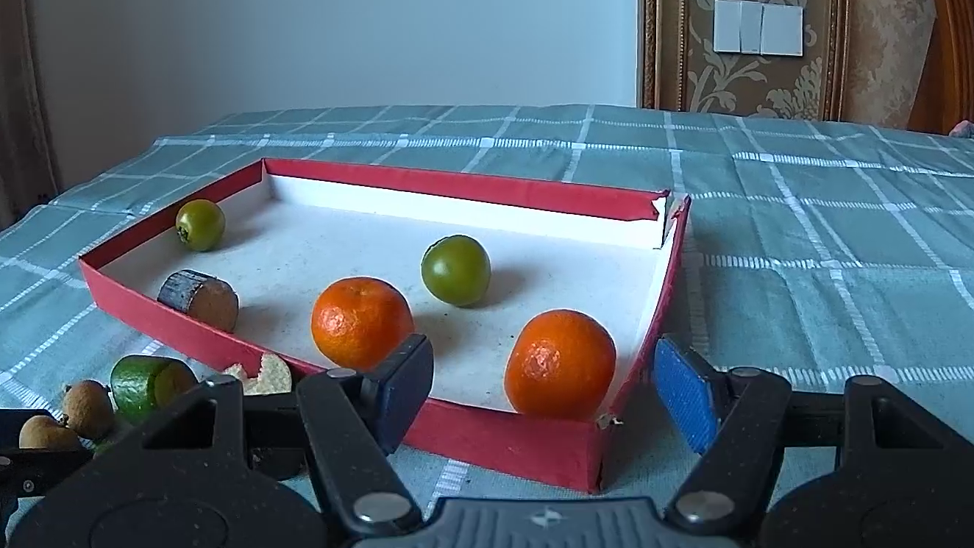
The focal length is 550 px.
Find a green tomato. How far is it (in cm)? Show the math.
Pixel: (454, 269)
Edge pixels: (423, 258), (489, 280)
Apparent size = sqrt((489 - 423)**2 + (280 - 258)**2) = 70 px
Actual size ~ 3.5 cm
Depth = focal length * actual size / apparent size = 550 * 3.5 / 70 = 27.5 cm
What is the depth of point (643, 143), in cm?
53.5
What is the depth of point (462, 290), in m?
0.264
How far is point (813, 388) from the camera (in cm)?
20.8
